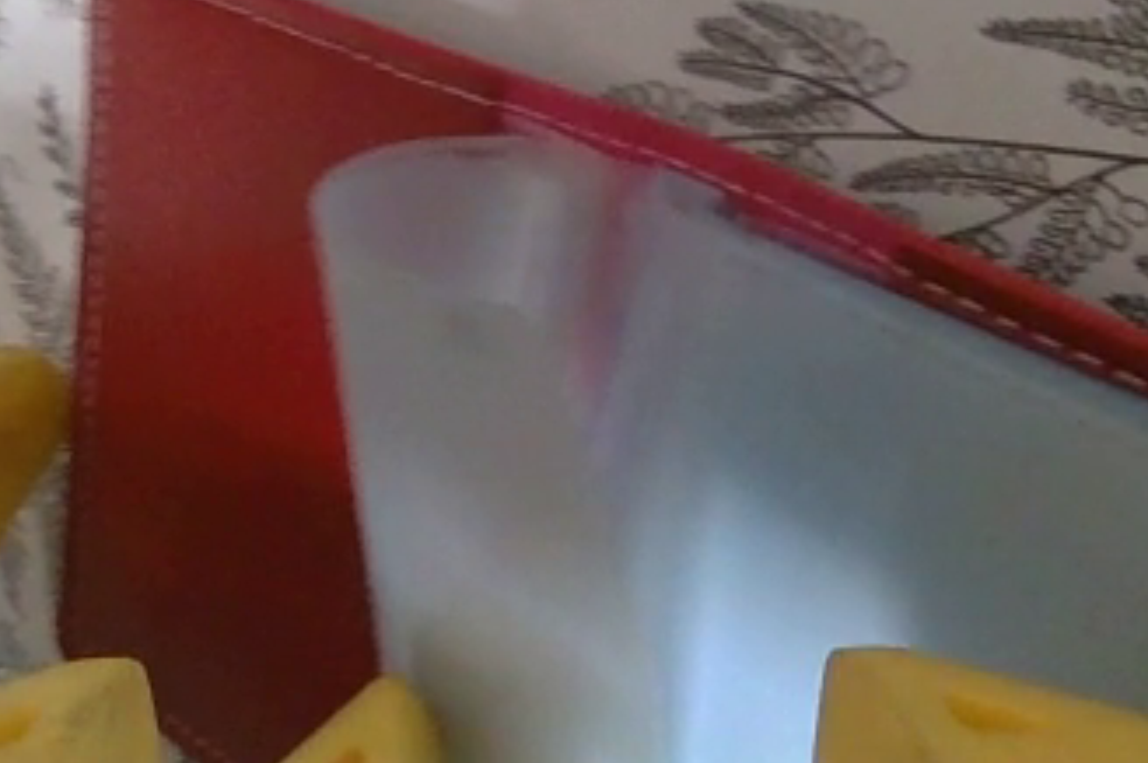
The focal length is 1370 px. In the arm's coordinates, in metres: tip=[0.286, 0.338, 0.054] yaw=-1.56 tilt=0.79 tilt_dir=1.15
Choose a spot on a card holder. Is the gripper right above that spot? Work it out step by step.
Card holder: pixel (677, 460)
Where the gripper would land: (736, 569)
Offset right in the image ≈ -0.005 m
Offset up in the image ≈ 0.009 m
Image right, in the arm's axes = (cos(yaw), sin(yaw)) = (cos(-1.56), sin(-1.56)) = (0.011, -1.000)
Image up, in the arm's axes = (-sin(yaw), cos(yaw)) = (1.000, 0.011)
Move = offset right × image right + offset up × image up = -0.005 × (0.011, -1.000) + 0.009 × (1.000, 0.011) = (0.009, 0.005) m
New position = tip + move = (0.286, 0.338) + (0.009, 0.005) = (0.295, 0.343) m
Length of the move = √(0.009² + 0.005²) = 0.010 m
Lined up (within 0.02 m)? 0.010 < 0.02, so yes
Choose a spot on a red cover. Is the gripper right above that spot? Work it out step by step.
Red cover: pixel (232, 89)
Where the gripper would land: (736, 569)
Offset right in the image ≈ -0.067 m
Offset up in the image ≈ 0.040 m
Image right, in the arm's axes = (cos(yaw), sin(yaw)) = (cos(-1.56), sin(-1.56)) = (0.011, -1.000)
Image up, in the arm's axes = (-sin(yaw), cos(yaw)) = (1.000, 0.011)
Move = offset right × image right + offset up × image up = -0.067 × (0.011, -1.000) + 0.040 × (1.000, 0.011) = (0.039, 0.067) m
New position = tip + move = (0.286, 0.338) + (0.039, 0.067) = (0.325, 0.405) m
Length of the move = √(0.039² + 0.067²) = 0.078 m
Lined up (within 0.02 m)? 0.078 ≥ 0.02, so no
